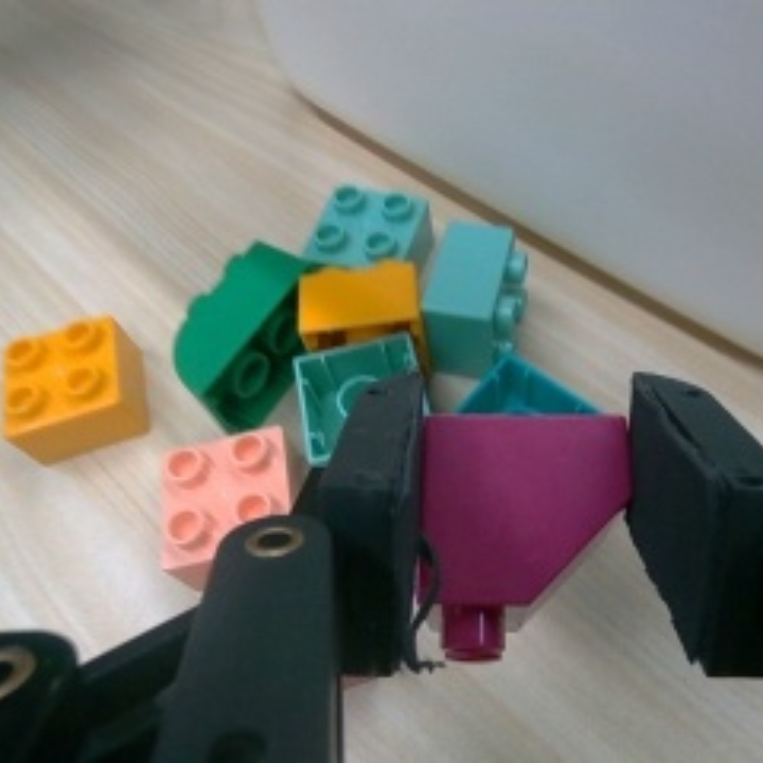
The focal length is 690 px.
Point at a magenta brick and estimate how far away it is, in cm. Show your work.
Pixel: (513, 516)
Opposite edges: (526, 418), (526, 618)
Size in pixels = 618 - 418 = 200 px
Actual size ~ 3.0 cm
Distance from the camera = focal length * actual size / size in pixels = 690 * 3.0 / 200 = 10.3 cm
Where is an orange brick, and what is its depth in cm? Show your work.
Pixel: (77, 379)
Opposite edges: (52, 331), (88, 450)
Size in pixels = sqrt((88 - 52)**2 + (450 - 331)**2) = 124 px
Actual size ~ 3.6 cm
Distance from the camera = focal length * actual size / size in pixels = 690 * 3.6 / 124 = 20.0 cm
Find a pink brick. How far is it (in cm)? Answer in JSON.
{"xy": [224, 494], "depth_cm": 16.8}
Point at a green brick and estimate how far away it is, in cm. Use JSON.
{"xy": [240, 335], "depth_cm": 17.8}
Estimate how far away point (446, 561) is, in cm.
9.4
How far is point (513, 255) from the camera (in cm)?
18.9
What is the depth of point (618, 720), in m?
0.15
